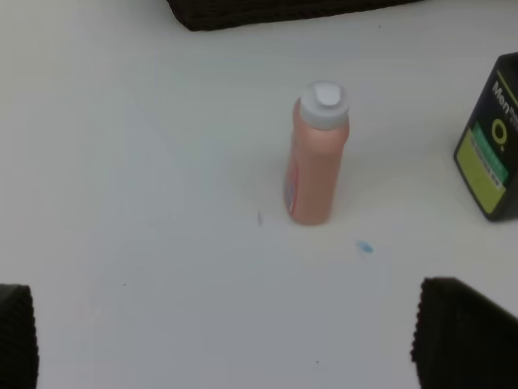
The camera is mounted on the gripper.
**Is the gripper currently to the right of the black pump bottle at (495, 150), so that it must move left? True or false?**
false

**Distance of the pink bottle at (317, 156) from the gripper fingertips? No need to be exact.**
roughly 244 mm

**What is the remaining forward travel for the fingers to reach the black pump bottle at (495, 150)? No need to be exact.**
roughly 253 mm

